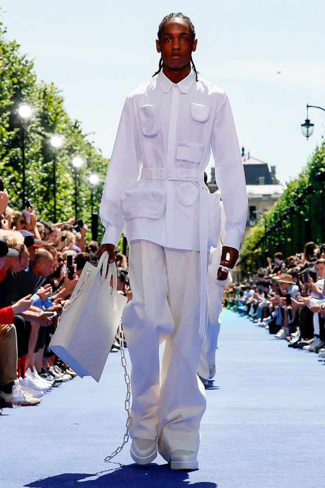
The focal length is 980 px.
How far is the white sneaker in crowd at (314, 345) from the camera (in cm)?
1803.1
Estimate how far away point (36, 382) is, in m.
10.164
